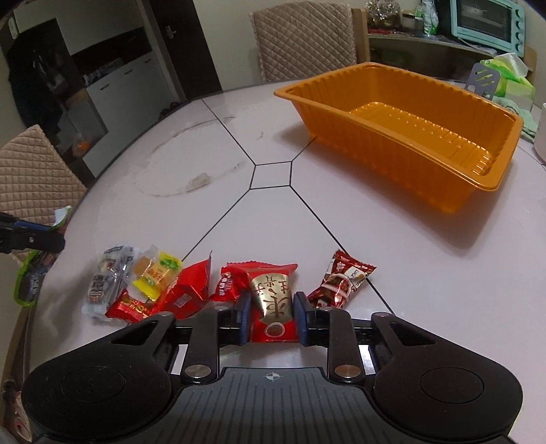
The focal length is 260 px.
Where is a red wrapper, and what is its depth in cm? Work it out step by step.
Location: (186, 295)
Edges: (175, 279), (205, 304)
Span in pixels = sqrt((205 - 175)^2 + (304 - 279)^2) = 39 px
Actual span ≈ 2.9 cm
Distance = focal length * actual span / span in pixels = 260 * 2.9 / 39 = 19.3 cm
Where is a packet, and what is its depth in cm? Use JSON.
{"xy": [156, 268], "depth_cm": 21.8}
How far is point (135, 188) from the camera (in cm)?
35.2
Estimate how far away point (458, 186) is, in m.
0.17
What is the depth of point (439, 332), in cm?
14.6
